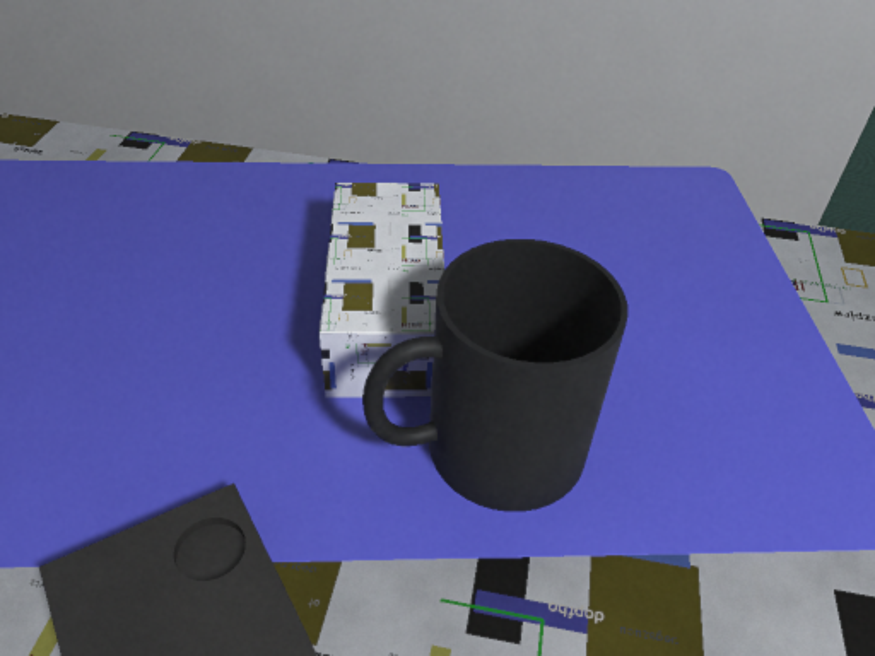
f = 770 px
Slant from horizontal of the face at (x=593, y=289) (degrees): 90
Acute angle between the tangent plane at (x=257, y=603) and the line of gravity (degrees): 90
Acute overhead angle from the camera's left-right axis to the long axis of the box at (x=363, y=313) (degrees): 88
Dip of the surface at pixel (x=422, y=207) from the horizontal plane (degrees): 0
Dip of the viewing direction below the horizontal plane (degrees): 44
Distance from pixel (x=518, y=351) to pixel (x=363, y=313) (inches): 4
